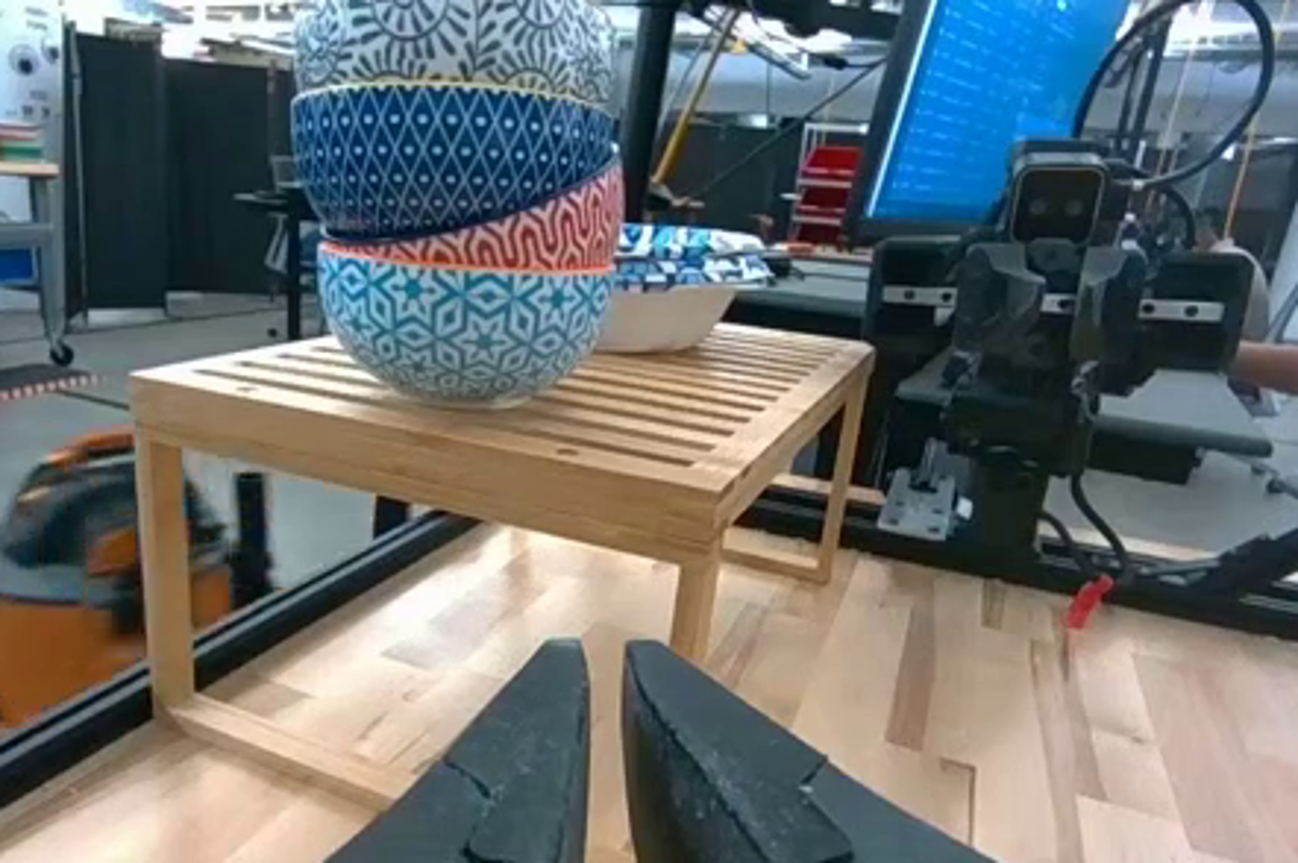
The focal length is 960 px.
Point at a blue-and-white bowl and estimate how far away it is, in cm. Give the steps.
Location: (468, 339)
Endpoints: (327, 318), (595, 345)
Apparent size = √((595 - 327)² + (345 - 318)²) = 269 px
Actual size ≈ 9.9 cm
Distance from the camera = focal length × actual size / apparent size = 960 × 9.9 / 269 = 35.3 cm
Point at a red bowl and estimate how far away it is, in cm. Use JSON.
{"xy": [559, 236], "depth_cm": 32.5}
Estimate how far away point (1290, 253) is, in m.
3.894
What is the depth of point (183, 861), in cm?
35.7
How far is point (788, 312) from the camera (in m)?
1.070
